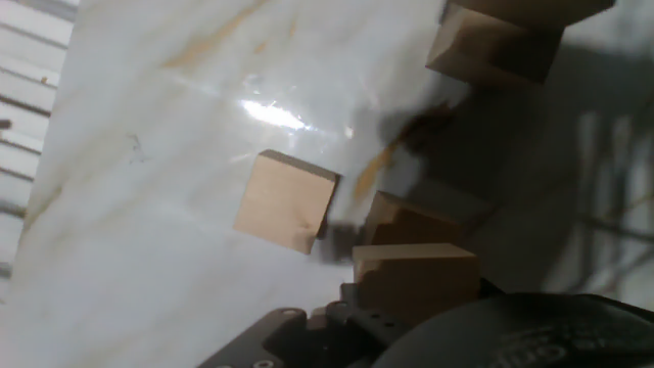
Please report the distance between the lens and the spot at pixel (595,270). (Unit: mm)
About 337 mm.

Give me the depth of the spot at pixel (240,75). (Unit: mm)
About 315 mm.

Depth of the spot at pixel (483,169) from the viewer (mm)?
About 327 mm.

